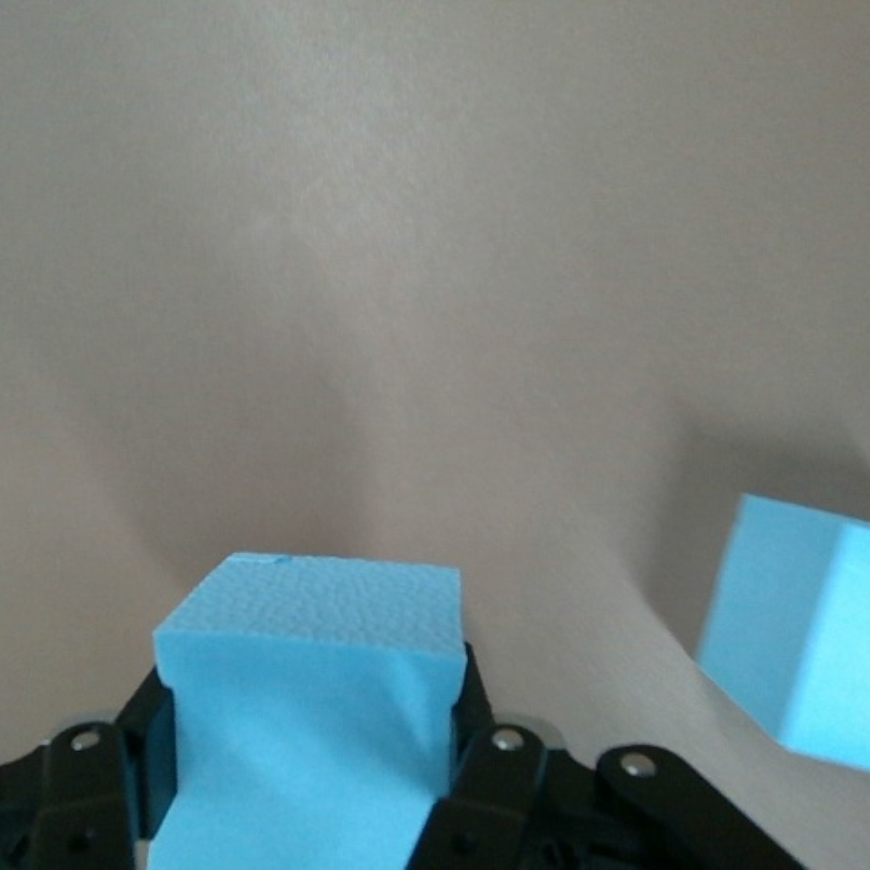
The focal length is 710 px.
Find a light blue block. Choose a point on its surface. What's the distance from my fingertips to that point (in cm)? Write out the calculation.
Where the fingertips would meet: at (318, 708), depth ≈ 16.4 cm
Light blue block: at (821, 620), depth ≈ 18.2 cm
Ahead = object depth − fingertip depth = 18.2 − 16.4 = 1.8 cm
Right of the fingertips ≈ 13.0 cm
Down from the fingertips ≈ -1.6 cm
Total distance = √(ahead² + right² + down²) = √(1.8² + 13.0² + (-1.6)²) = 13.2 cm
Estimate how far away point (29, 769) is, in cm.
11.4
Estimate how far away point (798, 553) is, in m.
0.20
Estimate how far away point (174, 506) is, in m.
0.25
